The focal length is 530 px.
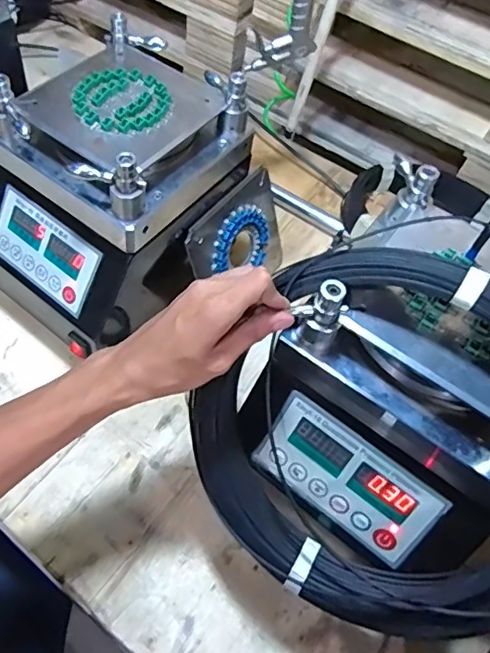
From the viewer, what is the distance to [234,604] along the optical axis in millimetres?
569

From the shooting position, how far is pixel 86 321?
0.58 metres

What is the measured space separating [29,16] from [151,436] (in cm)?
91.3

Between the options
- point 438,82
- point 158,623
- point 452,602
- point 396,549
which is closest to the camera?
point 452,602

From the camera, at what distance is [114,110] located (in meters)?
0.53

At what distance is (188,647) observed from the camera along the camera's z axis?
54.4cm

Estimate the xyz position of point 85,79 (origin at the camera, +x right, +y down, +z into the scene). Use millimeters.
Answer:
(-174, -269, 539)

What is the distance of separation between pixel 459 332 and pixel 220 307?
19.8 centimetres

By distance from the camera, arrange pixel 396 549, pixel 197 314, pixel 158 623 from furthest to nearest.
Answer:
pixel 158 623 → pixel 396 549 → pixel 197 314

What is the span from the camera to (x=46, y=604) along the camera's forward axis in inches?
23.92

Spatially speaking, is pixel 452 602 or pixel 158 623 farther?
pixel 158 623

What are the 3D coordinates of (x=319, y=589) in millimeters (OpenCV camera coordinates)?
(59, 216, 472)

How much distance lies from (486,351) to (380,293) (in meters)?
0.09

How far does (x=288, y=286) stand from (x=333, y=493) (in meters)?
0.20

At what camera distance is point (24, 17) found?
1.00 m

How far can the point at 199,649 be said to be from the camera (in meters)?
0.55

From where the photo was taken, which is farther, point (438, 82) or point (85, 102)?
point (438, 82)

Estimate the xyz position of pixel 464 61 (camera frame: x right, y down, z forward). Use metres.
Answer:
(0.329, -0.404, 0.803)

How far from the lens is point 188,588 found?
0.57 meters

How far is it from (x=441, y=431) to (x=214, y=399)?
7.31 inches

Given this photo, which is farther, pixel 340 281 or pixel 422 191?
pixel 422 191

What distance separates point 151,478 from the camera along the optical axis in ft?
2.02

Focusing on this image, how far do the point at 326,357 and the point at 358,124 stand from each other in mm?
751
